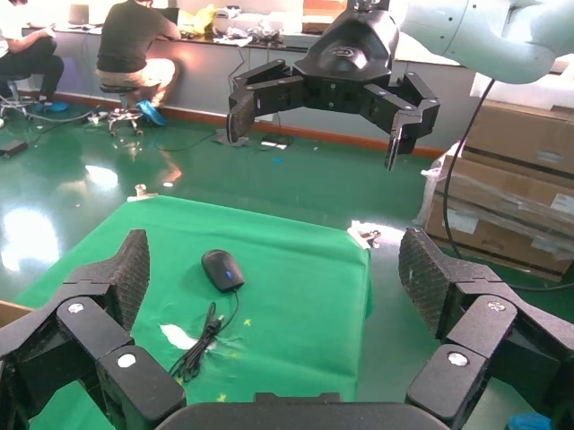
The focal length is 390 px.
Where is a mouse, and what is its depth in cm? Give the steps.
Location: (223, 270)
Edge pixels: (208, 278), (236, 263)
Span in pixels = √((236 - 208)² + (278 - 263)²) = 32 px
Physical span ≈ 6.2 cm
Distance from the camera = focal length · physical span / span in pixels = 390 · 6.2 / 32 = 75.6 cm
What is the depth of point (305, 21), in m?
2.835
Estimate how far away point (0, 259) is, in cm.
176.3
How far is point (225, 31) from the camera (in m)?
3.124
